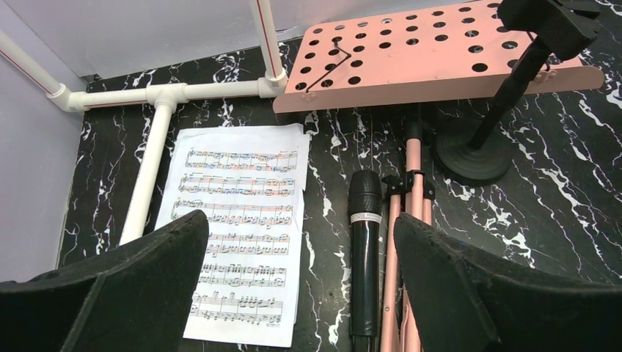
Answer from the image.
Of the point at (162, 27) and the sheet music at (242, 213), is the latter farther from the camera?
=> No.
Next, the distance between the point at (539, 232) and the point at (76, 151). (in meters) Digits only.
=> 0.709
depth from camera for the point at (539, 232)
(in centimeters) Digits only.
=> 40.2
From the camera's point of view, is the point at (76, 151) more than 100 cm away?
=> No.
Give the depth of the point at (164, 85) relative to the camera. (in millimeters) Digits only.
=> 534
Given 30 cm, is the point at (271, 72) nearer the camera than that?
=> No.
